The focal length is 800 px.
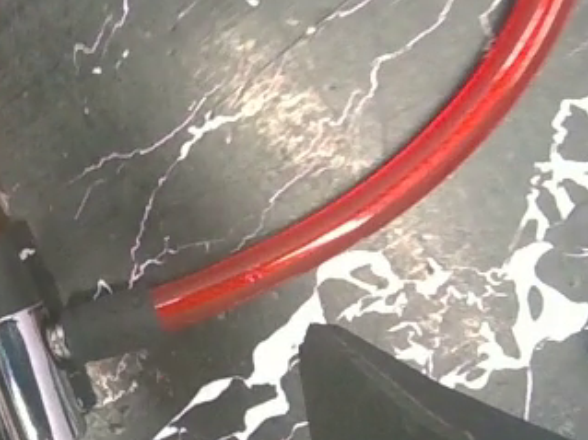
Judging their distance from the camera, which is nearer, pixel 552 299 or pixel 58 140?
pixel 58 140

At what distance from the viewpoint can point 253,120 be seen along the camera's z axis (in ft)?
0.739

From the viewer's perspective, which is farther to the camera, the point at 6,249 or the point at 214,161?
the point at 214,161

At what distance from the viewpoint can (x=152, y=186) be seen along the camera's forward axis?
0.730 ft

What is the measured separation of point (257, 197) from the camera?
8.93 inches

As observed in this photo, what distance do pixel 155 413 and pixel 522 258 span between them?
0.362ft

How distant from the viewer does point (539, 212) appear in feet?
0.780

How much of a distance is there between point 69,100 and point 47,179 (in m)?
0.023

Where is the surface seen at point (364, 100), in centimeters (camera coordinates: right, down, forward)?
(1.8, -3.3, 22.9)

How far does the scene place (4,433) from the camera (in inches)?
7.90

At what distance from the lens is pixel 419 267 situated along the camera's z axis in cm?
23.4

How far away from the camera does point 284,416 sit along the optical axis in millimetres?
232

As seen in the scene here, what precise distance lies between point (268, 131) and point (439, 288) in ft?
0.211

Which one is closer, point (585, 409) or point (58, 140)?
point (58, 140)

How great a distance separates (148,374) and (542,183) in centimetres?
12.0

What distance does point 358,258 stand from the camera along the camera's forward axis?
23.2 centimetres

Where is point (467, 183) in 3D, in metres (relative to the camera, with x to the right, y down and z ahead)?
(0.045, -0.010, 0.235)

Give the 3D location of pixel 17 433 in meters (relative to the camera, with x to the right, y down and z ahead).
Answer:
(-0.072, 0.056, 0.199)

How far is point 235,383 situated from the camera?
23.0 cm

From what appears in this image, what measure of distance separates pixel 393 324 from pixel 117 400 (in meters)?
0.081
